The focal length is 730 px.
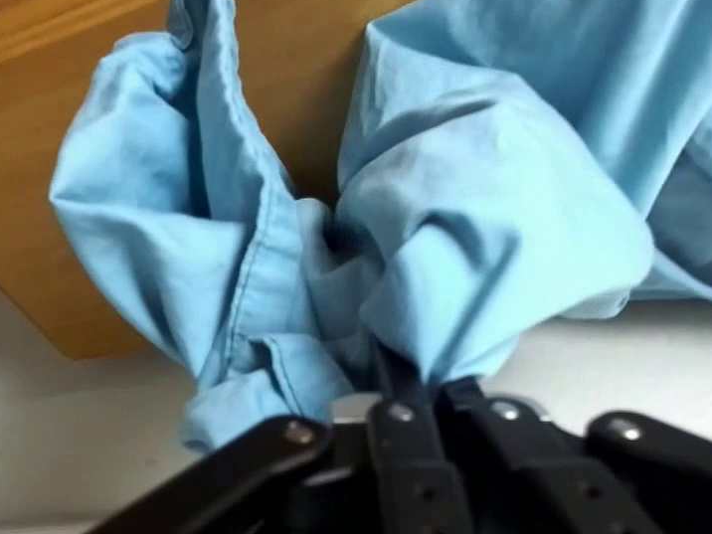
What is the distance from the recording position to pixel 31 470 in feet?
1.62

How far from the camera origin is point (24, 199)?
1.333 feet

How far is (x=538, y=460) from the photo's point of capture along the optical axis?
4.30 inches

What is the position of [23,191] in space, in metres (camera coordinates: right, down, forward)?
(-0.190, -0.043, 0.402)

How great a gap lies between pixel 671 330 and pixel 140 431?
337 mm

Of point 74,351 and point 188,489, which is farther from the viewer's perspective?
point 74,351

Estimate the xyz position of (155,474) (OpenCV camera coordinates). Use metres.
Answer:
(-0.129, 0.134, 0.456)

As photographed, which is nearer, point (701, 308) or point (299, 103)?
point (299, 103)

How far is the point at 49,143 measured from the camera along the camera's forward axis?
0.38 meters

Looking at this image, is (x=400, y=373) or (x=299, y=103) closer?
(x=400, y=373)

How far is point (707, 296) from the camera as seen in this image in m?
0.39

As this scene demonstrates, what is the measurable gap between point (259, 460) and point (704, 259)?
1.080 feet

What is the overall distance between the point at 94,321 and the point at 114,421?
0.07 metres

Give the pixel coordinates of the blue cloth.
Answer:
(508, 189)

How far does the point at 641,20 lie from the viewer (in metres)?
0.28

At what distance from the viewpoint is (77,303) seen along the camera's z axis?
18.69 inches

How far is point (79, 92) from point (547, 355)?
0.965ft

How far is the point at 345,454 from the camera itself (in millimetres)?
123
